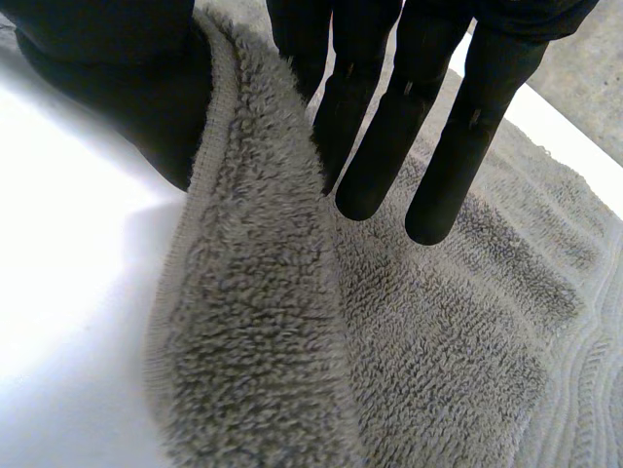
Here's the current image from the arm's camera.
Measured in 3D, the distance from the point at 586,26 to the point at 601,62 is 50mm.
The camera's distance to the point at 603,119 comes out to 488mm.
The estimated depth of the point at 586,26 from the camera is 480mm.
